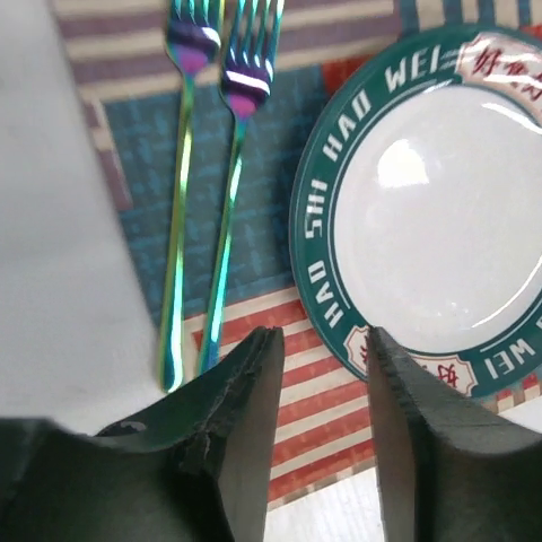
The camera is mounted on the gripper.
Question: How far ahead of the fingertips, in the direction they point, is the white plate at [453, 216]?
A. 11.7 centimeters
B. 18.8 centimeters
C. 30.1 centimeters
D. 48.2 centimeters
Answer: A.

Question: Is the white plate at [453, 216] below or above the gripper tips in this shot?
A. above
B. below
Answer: A.

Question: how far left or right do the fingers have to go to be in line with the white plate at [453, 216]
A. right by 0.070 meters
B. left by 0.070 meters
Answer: A.

